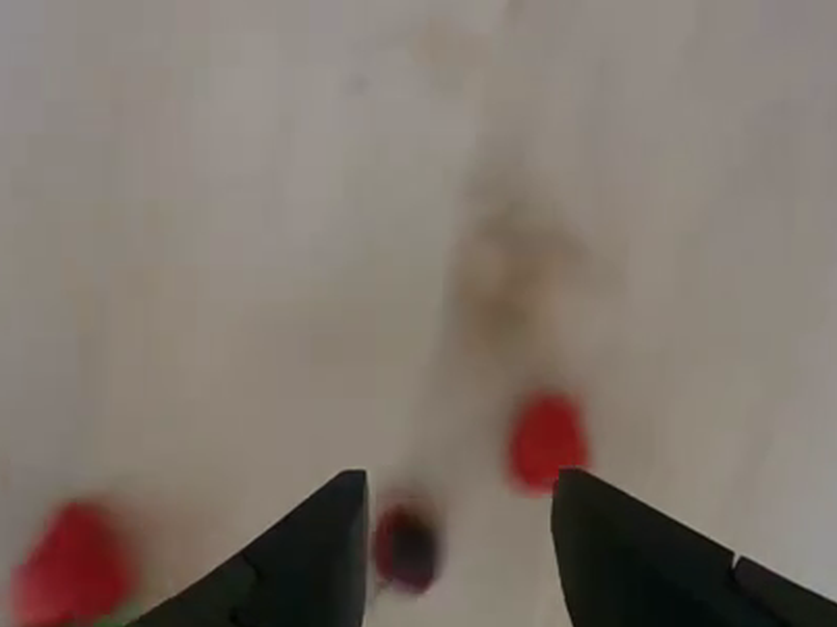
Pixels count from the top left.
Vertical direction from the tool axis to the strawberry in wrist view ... Down.
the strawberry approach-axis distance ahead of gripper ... 78 mm.
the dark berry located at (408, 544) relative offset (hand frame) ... Left: 2 mm, down: 64 mm and forward: 84 mm.
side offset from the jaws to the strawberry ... Left: 107 mm.
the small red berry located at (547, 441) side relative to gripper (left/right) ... Right.
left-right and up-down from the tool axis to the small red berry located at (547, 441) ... Right: 39 mm and down: 30 mm.
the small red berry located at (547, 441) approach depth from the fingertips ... 86 mm.
